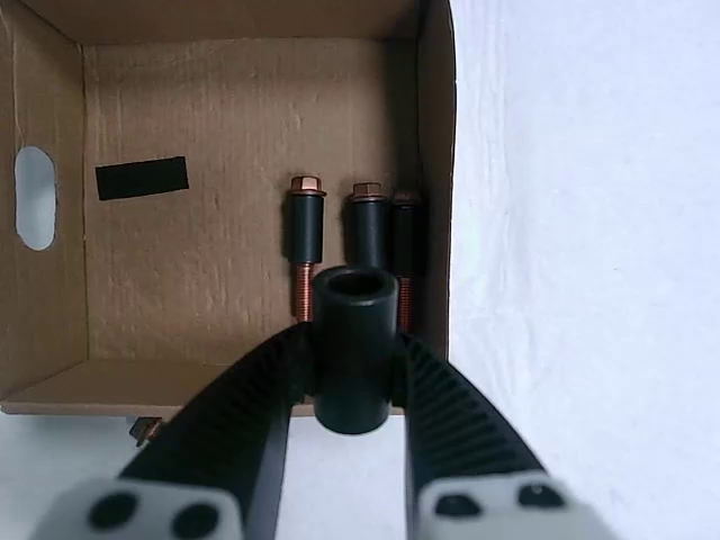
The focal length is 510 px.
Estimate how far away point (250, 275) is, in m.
0.265
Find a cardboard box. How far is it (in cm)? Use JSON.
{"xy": [433, 170], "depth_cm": 23.0}
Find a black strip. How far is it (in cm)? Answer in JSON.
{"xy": [140, 177], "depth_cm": 26.4}
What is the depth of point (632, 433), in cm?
26.3
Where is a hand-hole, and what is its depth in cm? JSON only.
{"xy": [33, 198], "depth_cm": 27.1}
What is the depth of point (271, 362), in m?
0.119
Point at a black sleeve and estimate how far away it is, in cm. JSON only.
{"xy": [354, 367], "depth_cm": 12.4}
